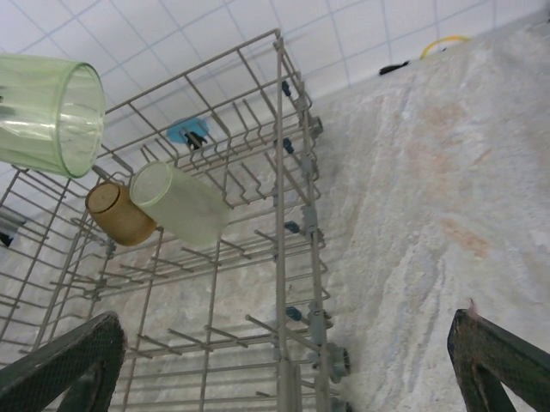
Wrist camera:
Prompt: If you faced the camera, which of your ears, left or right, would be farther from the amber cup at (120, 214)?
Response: left

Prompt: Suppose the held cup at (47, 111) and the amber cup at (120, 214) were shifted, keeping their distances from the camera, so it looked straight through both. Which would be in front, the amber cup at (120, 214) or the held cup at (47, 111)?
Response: the held cup

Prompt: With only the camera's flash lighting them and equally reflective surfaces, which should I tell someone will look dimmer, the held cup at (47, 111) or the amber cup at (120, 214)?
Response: the amber cup

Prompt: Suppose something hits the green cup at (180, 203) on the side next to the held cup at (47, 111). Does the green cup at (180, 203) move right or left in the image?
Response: right

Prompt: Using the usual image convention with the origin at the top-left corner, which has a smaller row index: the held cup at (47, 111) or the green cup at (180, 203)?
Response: the held cup

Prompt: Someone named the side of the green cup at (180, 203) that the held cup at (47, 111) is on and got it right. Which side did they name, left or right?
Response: left

